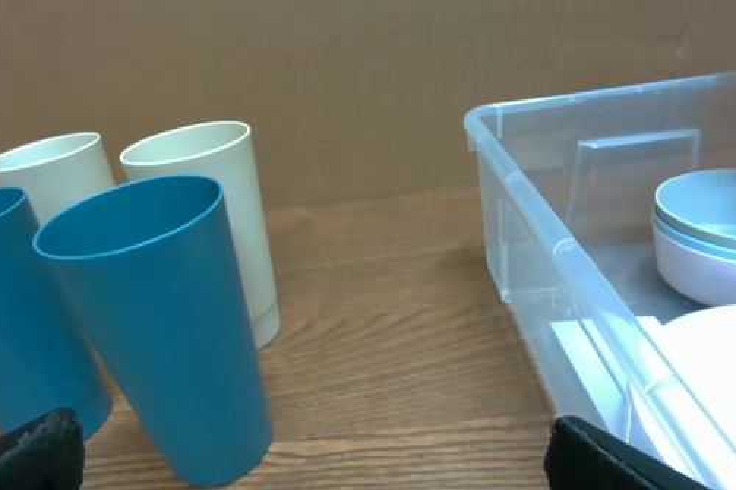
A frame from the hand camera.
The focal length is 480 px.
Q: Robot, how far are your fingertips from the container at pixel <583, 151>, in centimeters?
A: 38.0
